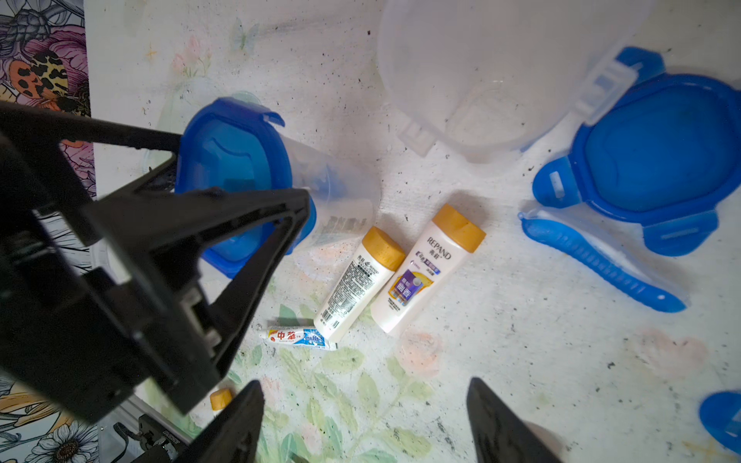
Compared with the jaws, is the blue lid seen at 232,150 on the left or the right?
Left.
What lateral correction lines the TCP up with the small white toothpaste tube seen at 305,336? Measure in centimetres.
Left by 7.1 centimetres.
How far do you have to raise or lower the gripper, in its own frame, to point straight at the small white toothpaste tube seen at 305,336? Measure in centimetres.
Down by 14.4 centimetres.
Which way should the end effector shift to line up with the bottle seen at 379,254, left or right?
Right.
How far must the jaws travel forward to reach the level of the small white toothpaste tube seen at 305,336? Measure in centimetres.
~16.6 centimetres.
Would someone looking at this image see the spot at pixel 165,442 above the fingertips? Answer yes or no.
No.
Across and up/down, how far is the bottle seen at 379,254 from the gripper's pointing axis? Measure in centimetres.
Right by 1.3 centimetres, down by 3.1 centimetres.
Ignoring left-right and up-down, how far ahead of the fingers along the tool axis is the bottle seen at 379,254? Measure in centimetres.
~14.9 centimetres.
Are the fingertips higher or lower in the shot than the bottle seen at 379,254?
Lower.
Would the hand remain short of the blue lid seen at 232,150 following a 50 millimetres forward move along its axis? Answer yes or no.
Yes.
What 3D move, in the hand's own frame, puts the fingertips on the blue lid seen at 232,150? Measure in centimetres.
Left by 7.0 centimetres, up by 6.7 centimetres, forward by 7.9 centimetres.
